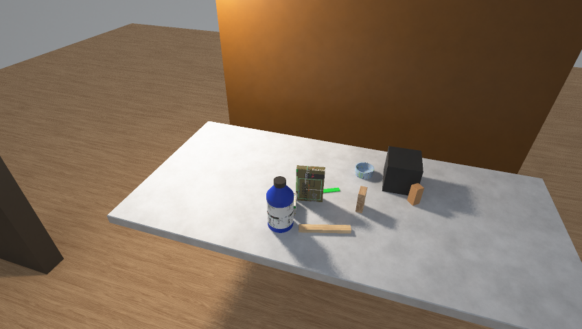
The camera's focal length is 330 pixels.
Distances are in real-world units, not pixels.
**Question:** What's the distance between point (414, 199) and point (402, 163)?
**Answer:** roughly 106 mm

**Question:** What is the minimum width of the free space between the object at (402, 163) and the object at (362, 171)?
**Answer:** roughly 30 mm

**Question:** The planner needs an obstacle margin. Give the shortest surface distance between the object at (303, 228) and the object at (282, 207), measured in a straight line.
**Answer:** roughly 16 mm

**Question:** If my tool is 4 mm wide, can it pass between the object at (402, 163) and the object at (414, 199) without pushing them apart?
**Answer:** yes

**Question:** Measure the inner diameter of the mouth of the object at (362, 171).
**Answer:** roughly 53 mm

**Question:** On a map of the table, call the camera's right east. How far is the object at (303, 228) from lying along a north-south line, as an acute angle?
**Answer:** roughly 89°

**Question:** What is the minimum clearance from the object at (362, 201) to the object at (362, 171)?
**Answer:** roughly 113 mm

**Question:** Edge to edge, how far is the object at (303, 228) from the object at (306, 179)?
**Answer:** roughly 96 mm

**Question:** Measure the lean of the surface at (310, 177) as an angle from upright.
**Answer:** roughly 0°

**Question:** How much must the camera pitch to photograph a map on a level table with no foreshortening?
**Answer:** roughly 54°

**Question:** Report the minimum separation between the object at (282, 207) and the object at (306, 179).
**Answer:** roughly 64 mm

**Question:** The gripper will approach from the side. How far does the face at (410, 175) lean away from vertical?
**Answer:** roughly 0°

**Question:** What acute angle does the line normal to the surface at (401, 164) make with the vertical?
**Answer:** roughly 1°

